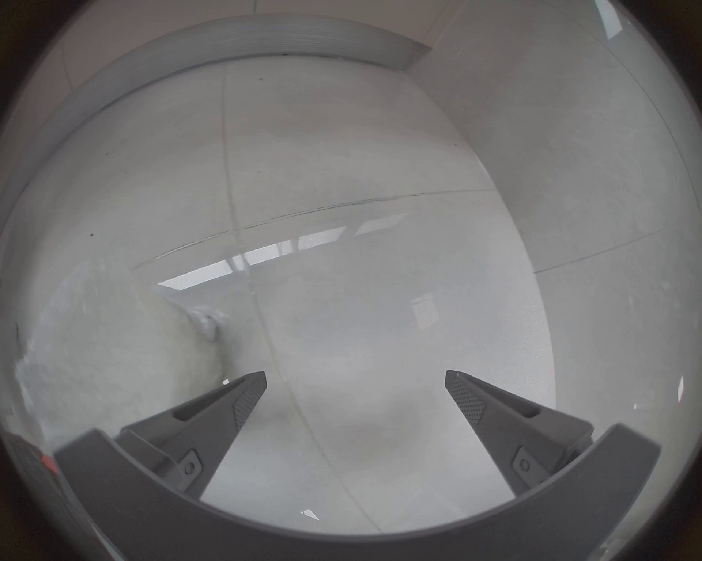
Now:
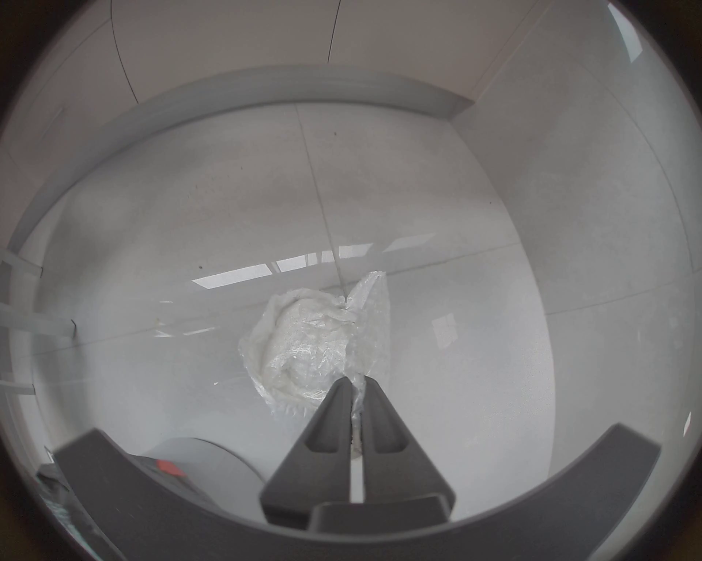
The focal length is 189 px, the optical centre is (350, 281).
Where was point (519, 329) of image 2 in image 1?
[507, 291]
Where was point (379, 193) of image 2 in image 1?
[301, 124]
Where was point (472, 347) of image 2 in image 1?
[447, 316]
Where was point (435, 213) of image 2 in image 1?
[380, 145]
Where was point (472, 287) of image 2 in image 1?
[439, 233]
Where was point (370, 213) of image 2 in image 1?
[285, 144]
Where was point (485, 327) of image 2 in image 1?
[462, 287]
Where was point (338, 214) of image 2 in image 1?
[242, 149]
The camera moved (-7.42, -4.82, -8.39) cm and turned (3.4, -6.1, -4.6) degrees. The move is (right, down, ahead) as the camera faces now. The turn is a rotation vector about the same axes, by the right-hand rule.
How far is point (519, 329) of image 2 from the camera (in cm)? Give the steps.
Match in image 1: (507, 291)
Lens distortion: too large to triangulate
Depth ~ 30.5 cm
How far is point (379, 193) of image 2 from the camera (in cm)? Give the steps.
Match in image 1: (301, 124)
Lens distortion: too large to triangulate
Depth ~ 30.3 cm
